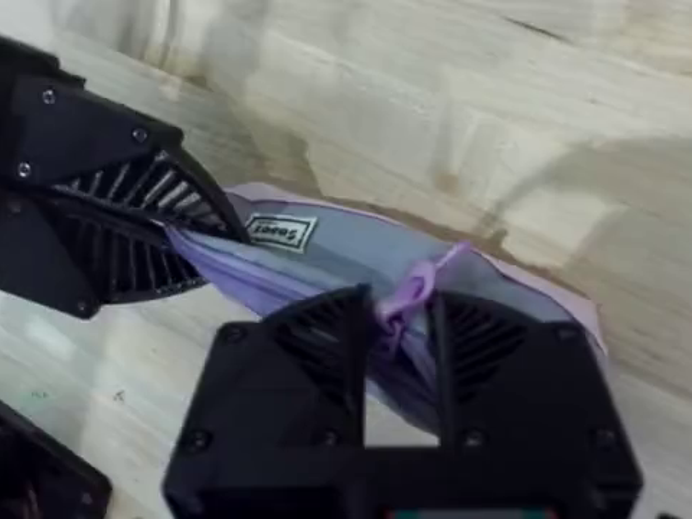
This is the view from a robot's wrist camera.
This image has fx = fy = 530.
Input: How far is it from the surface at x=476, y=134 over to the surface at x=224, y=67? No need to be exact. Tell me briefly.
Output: Around 16 centimeters.
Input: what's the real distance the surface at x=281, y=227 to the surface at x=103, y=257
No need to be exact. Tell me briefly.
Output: Approximately 8 centimeters.
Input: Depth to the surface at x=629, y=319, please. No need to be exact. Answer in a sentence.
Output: I'd estimate 25 centimeters.
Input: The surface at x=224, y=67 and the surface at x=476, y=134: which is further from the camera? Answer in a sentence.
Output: The surface at x=224, y=67 is more distant.
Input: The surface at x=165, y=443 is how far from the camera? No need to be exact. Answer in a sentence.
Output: It's 38 centimeters away.
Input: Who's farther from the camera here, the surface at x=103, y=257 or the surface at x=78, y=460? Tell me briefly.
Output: Looks like the surface at x=78, y=460.
